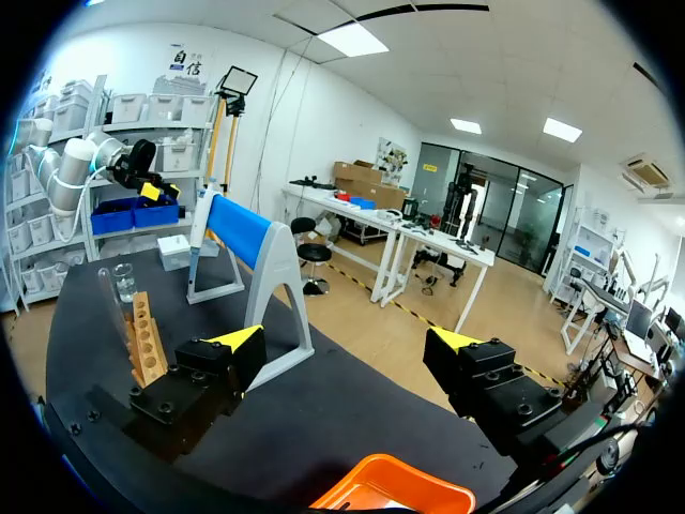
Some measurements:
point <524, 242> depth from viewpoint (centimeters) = 413.2
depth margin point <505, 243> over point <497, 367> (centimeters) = 439.8
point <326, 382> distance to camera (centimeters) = 35.0
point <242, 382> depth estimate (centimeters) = 7.5
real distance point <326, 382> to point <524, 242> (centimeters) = 570.2
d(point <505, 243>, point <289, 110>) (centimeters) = 523.8
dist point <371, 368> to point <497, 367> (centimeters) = 38.5
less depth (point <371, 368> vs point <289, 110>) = point <371, 368>
